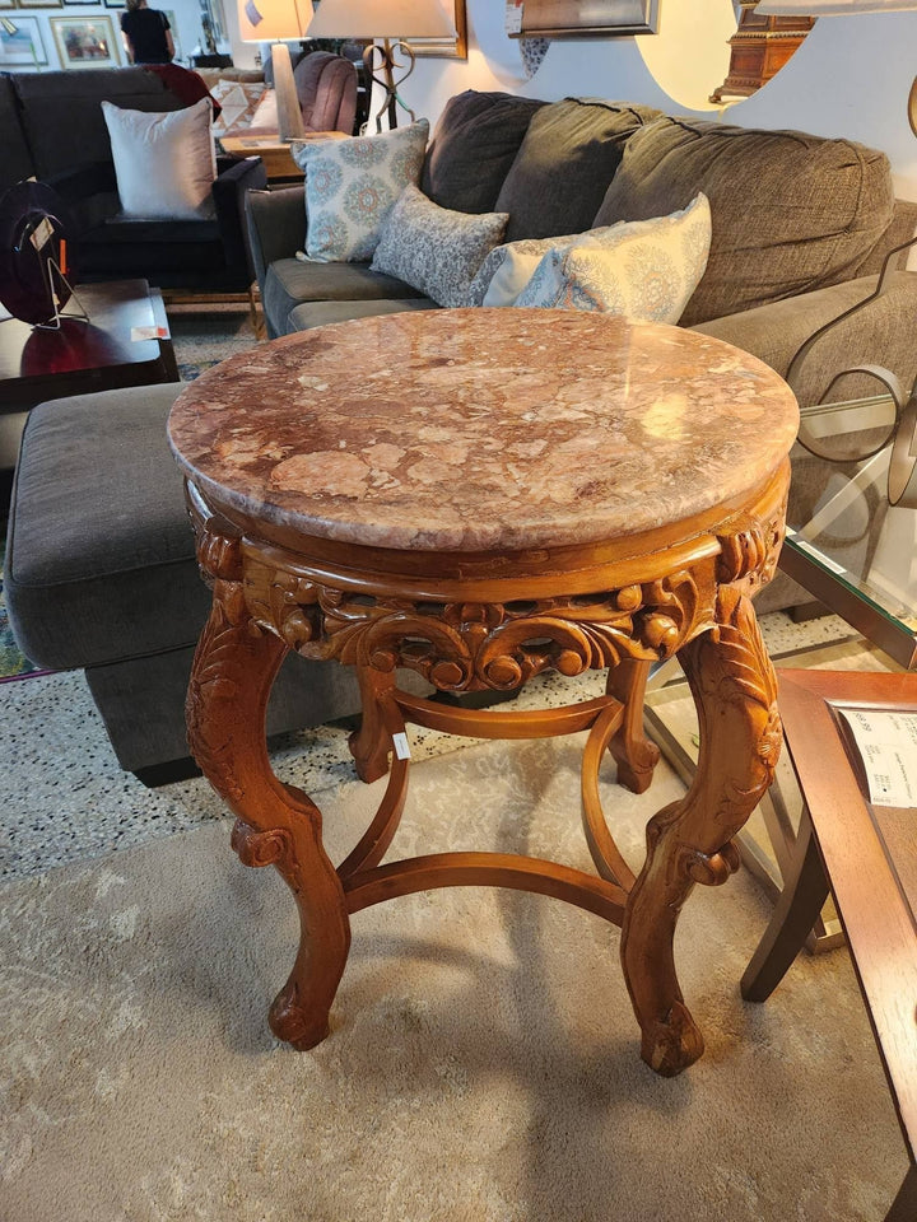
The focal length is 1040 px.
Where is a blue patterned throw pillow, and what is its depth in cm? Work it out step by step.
Pixel: (355, 189)
Edges: (306, 252), (422, 119)
Size in pixels = sqrt((422 - 306)**2 + (252 - 119)**2) = 176 px
True size ~ 59.1 cm
Distance from the camera = focal length * true size / size in pixels = 1040 * 59.1 / 176 = 349.2 cm
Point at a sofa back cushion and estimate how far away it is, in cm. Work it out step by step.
Pixel: (758, 205)
Edges: (615, 180), (885, 228)
Size in pixels = sqrt((885 - 615)**2 + (228 - 180)**2) = 274 px
True size ~ 54.8 cm
Distance from the camera = focal length * true size / size in pixels = 1040 * 54.8 / 274 = 208.0 cm
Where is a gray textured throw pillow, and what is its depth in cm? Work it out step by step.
Pixel: (436, 246)
Edges: (380, 239), (488, 252)
Size in pixels = sqrt((488 - 380)**2 + (252 - 239)**2) = 109 px
True size ~ 32.1 cm
Distance from the camera = focal length * true size / size in pixels = 1040 * 32.1 / 109 = 306.3 cm
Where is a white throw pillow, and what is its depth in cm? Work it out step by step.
Pixel: (628, 266)
Edges: (516, 299), (710, 241)
Size in pixels = sqrt((710 - 516)**2 + (299 - 241)**2) = 202 px
True size ~ 37.4 cm
Distance from the camera = focal length * true size / size in pixels = 1040 * 37.4 / 202 = 192.6 cm
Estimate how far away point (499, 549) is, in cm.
111.3
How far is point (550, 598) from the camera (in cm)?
116.8
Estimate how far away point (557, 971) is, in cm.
168.3
